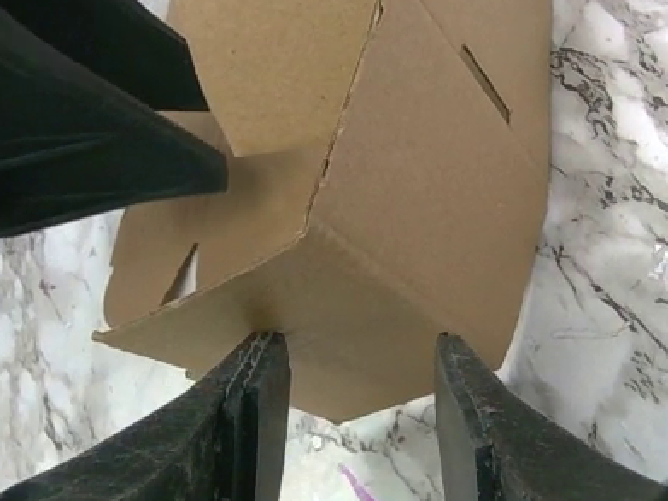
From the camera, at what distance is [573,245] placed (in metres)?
0.191

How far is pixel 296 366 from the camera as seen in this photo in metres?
0.162

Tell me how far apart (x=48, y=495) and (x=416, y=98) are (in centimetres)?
9.6

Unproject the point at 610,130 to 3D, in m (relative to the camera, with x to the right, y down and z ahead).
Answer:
(0.075, -0.032, 0.196)

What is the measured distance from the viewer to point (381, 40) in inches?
5.19

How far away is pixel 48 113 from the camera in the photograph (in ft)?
0.711

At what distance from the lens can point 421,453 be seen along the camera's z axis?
0.197 m

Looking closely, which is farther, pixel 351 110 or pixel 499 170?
pixel 499 170

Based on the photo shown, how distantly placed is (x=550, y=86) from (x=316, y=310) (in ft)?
0.368

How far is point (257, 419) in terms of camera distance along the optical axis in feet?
0.370

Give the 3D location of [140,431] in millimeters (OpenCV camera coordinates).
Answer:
(-24, 23, 95)

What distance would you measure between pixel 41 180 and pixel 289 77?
118mm

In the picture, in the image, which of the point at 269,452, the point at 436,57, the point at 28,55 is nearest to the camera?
the point at 269,452

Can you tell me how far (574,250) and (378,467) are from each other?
8.0 centimetres

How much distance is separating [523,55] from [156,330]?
114 millimetres

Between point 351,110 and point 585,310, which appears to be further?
point 585,310

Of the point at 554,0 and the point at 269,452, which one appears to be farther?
the point at 554,0

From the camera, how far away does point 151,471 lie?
8.0cm

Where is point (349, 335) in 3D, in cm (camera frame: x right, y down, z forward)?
(0.3, 1.7, 15.0)

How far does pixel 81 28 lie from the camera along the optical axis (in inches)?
10.18

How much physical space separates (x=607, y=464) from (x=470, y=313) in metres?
0.077

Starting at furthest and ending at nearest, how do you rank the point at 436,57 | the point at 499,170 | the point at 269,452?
the point at 499,170 > the point at 436,57 > the point at 269,452

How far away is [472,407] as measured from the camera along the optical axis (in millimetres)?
99
